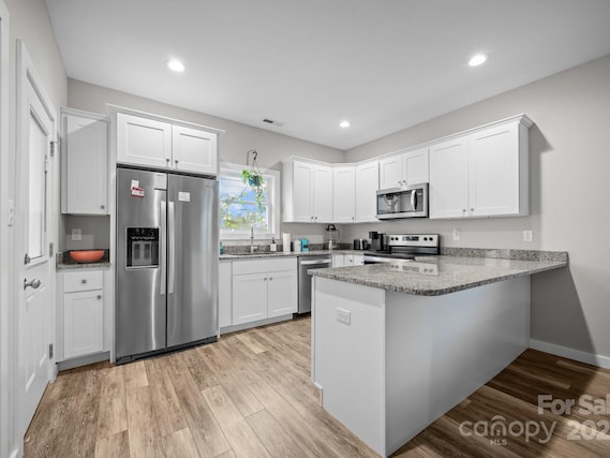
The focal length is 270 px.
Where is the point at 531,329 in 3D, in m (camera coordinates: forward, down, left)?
(2.84, 1.04, -2.35)

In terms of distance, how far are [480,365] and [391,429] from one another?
3.48ft

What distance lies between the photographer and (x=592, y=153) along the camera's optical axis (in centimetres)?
249

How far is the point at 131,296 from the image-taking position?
254 cm

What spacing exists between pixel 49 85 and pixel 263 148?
243 centimetres

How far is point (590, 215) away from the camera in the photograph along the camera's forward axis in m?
2.49

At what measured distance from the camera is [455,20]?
205 cm

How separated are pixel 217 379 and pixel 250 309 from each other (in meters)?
1.17

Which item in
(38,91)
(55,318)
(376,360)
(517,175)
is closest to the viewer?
(376,360)

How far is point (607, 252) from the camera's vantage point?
2397mm

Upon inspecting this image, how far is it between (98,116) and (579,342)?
4.99m

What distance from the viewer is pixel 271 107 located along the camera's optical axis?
349 cm

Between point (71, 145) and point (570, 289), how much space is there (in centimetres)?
484

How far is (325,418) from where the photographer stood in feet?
5.63

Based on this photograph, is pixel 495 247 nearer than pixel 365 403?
No

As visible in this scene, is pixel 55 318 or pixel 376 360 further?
pixel 55 318

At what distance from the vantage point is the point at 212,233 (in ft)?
9.86

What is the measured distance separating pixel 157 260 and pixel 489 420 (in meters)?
2.90

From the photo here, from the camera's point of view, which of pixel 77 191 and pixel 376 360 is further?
pixel 77 191

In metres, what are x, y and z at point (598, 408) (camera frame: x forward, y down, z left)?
(1.83, 1.19, -1.96)

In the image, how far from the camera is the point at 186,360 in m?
2.55

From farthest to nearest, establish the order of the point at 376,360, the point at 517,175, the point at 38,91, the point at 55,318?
the point at 517,175 > the point at 55,318 > the point at 38,91 > the point at 376,360

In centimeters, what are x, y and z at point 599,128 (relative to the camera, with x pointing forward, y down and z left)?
(245, -90, -264)
